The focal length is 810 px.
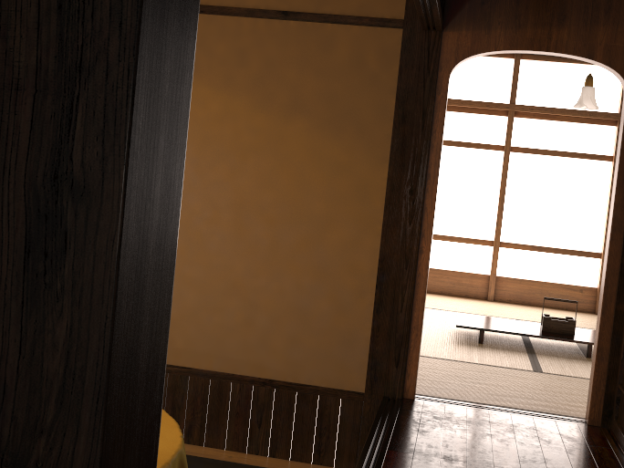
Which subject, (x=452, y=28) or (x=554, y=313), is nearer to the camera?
(x=452, y=28)

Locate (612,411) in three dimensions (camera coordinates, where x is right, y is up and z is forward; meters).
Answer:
(1.58, -0.94, 4.24)

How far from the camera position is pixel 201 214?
460 centimetres

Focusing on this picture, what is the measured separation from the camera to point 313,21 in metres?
4.40

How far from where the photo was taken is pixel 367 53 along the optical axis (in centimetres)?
437

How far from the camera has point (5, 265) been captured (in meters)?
0.56

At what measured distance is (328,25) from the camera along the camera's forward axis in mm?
4396

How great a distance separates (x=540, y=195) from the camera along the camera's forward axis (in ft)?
40.7

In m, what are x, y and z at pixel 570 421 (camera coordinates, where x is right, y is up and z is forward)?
(1.38, -1.00, 4.30)

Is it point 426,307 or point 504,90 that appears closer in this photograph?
point 426,307

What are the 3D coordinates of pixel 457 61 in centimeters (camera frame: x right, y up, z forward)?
(78, 92, 428)

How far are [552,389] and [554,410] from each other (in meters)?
0.51

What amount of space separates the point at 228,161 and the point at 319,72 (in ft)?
2.33

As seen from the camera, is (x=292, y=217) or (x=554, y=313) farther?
(x=554, y=313)

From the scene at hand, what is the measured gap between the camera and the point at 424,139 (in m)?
4.33

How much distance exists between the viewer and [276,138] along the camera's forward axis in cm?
449

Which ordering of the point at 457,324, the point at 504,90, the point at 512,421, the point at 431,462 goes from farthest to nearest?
the point at 504,90 → the point at 457,324 → the point at 512,421 → the point at 431,462

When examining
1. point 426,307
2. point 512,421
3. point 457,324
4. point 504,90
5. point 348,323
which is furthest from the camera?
point 504,90

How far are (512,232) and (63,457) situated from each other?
12.4 metres

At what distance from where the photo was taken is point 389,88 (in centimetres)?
436

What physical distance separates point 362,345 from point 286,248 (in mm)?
682

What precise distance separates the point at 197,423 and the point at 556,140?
9243mm

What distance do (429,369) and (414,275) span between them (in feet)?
3.37
